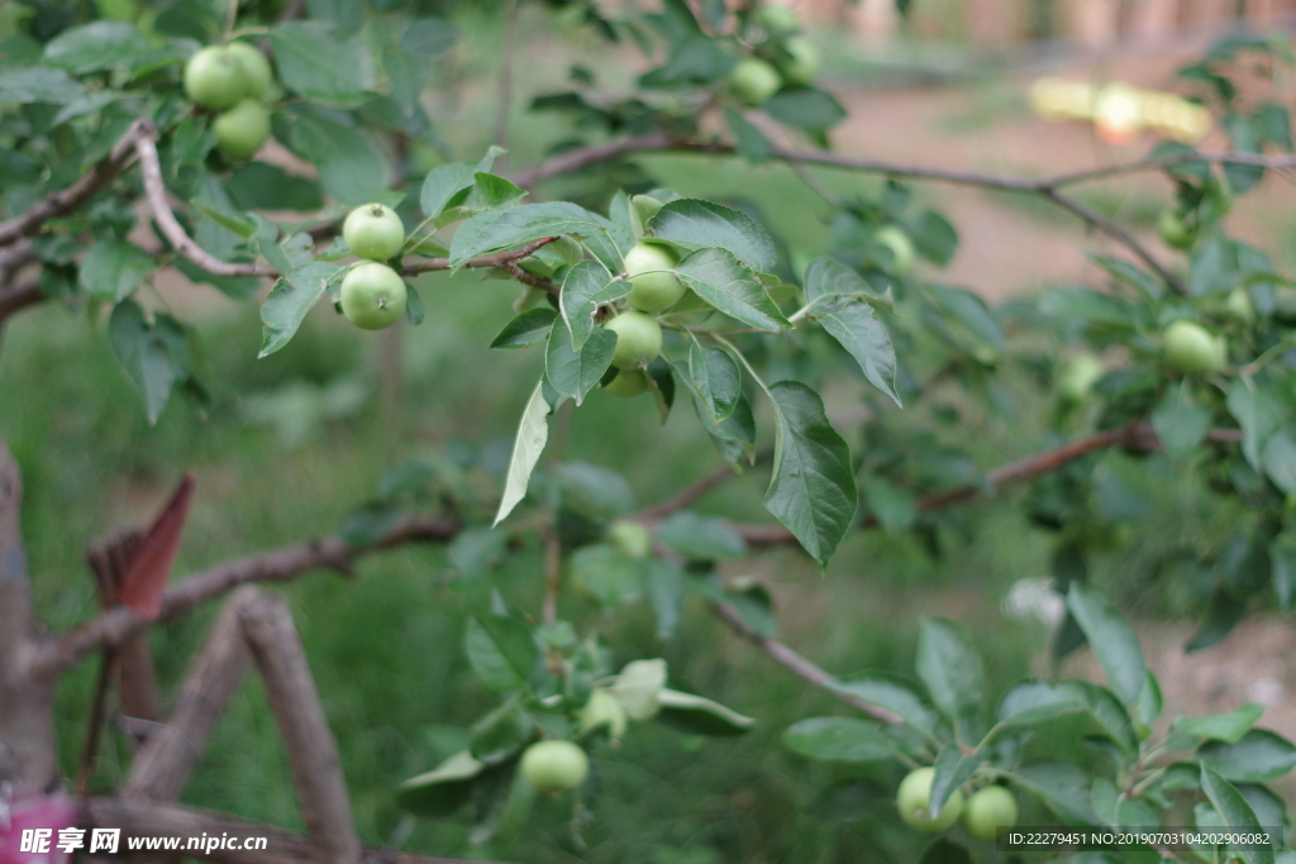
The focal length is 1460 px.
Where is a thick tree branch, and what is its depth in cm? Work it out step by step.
Position in the image: (225, 582)
Edge pixels: (36, 659), (451, 520)
Span in the image = √((451 − 36)² + (659 − 520)²) = 438 px
Physical span ≈ 27.7 cm
Depth = focal length × physical span ÷ span in the image = 1460 × 27.7 ÷ 438 = 92.3 cm
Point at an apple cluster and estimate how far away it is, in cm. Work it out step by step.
Position in the image: (638, 318)
Edge pixels: (624, 395), (660, 244)
Span in the image = √((660 − 624)² + (395 − 244)²) = 155 px
Physical span ≈ 6.0 cm
Depth = focal length × physical span ÷ span in the image = 1460 × 6.0 ÷ 155 = 56.5 cm
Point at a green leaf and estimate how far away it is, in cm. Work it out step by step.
Position in the image: (810, 472)
Edge pixels: (792, 381), (827, 563)
Span in the image = √((827 − 792)² + (563 − 381)²) = 185 px
Physical span ≈ 7.5 cm
Depth = focal length × physical span ÷ span in the image = 1460 × 7.5 ÷ 185 = 59.2 cm
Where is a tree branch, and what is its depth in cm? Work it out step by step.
Position in the image: (1006, 475)
Edge pixels: (749, 540), (1239, 432)
Span in the image = √((1239 − 749)² + (540 − 432)²) = 502 px
Physical span ≈ 30.8 cm
Depth = focal length × physical span ÷ span in the image = 1460 × 30.8 ÷ 502 = 89.6 cm
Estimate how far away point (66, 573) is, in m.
1.264
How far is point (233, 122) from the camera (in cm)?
70.5
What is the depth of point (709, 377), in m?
0.581
